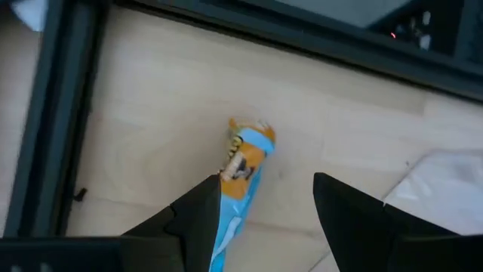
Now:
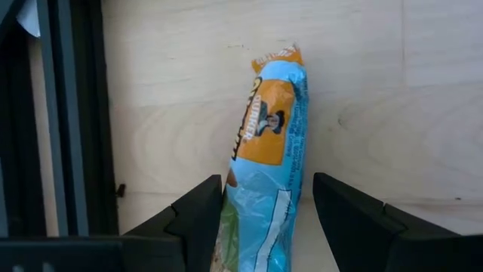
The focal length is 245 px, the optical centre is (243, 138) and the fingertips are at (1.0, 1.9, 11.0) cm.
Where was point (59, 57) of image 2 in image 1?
[60, 59]
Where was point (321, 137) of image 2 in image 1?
[265, 184]
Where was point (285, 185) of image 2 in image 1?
[240, 213]
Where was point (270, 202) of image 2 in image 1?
[226, 224]
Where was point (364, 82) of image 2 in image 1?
[298, 153]
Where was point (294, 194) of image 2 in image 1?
[242, 220]
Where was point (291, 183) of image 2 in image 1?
[243, 212]
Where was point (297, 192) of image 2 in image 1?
[245, 218]
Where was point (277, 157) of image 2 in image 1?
[241, 194]
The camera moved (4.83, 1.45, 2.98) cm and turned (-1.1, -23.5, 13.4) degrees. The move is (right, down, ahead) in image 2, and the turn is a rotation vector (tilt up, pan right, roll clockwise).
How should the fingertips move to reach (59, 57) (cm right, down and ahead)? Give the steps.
In image 1: (60, 59)
Lens distortion: small
With the camera's turn undone = (60, 59) rotated by (1.1, 23.5, -13.4) degrees = (174, 95)
Shift in x = 174 - 59 = 115 px
Pixels from centre = 174 - 243 = -69 px
Depth = (focal length * move right - pixels from centre * move ahead) / shift = (245 * 4.83 - (-69) * 2.98) / 115 = (1183.35 - (-205.62)) / 115 = 1388.97 / 115 = 12.1 cm
Right of the camera ≈ -9.2 cm
Down from the camera ≈ -4.1 cm
Offset = (right, down, depth) - fingertips = (-9.2, -4.1, 12.1) - (1.0, 1.9, 11.0) = (-10.2, -6.0, 1.1) cm
Would closing now pinch that exact spot? no
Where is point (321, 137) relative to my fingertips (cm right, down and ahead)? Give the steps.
In image 1: (265, 184)
Lens distortion: small
With the camera's turn undone = (265, 184) rotated by (1.1, 23.5, -13.4) degrees = (387, 165)
Shift in x = 387 - 321 = 66 px
Pixels from centre = 387 - 243 = 144 px
Depth = (focal length * move right - pixels from centre * move ahead) / shift = (245 * 4.83 - 144 * 2.98) / 66 = (1183.35 - 429.12) / 66 = 754.23 / 66 = 11.4 cm
Right of the camera = (x - centre x) * depth / focal length = (321 - 243) * 11.4 / 245 = 3.6 cm
Down from the camera = (y - centre y) * depth / focal length = (137 - 138) * 11.4 / 245 = 0.0 cm
Offset = (right, down, depth) - fingertips = (3.6, 0.0, 11.4) - (1.0, 1.9, 11.0) = (2.6, -1.9, 0.4) cm
Would closing now pinch that exact spot? maybe
